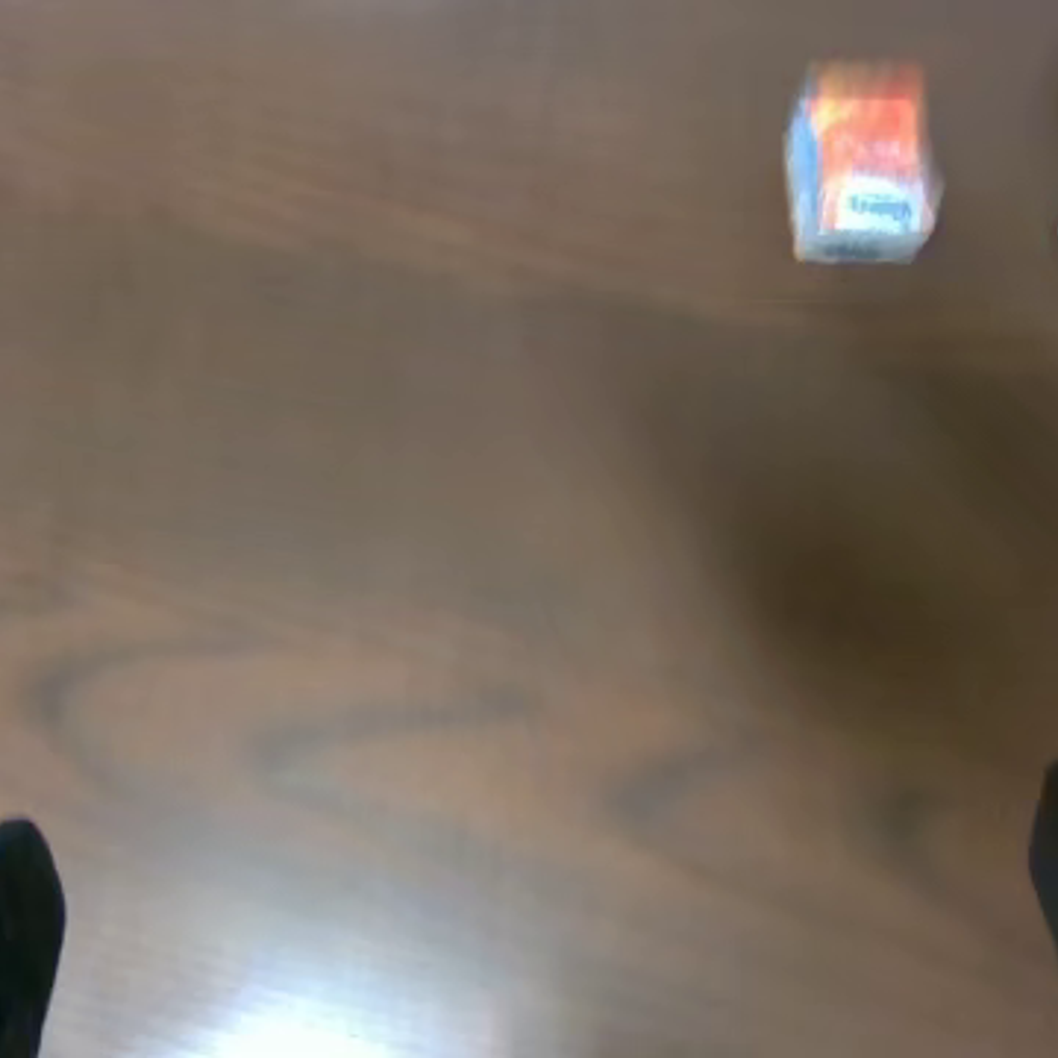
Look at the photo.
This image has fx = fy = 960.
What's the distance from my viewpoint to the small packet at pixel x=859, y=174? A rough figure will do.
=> 16 in.
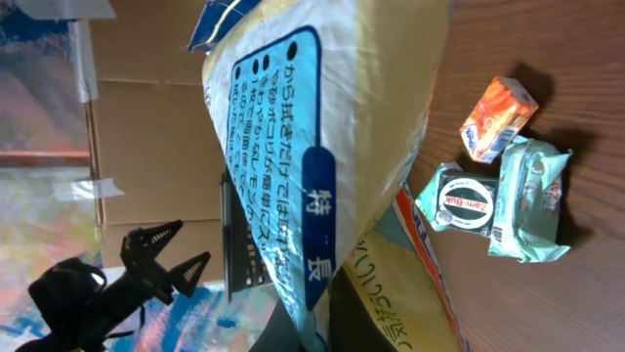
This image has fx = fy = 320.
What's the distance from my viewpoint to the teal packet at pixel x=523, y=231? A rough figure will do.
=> 11 in.
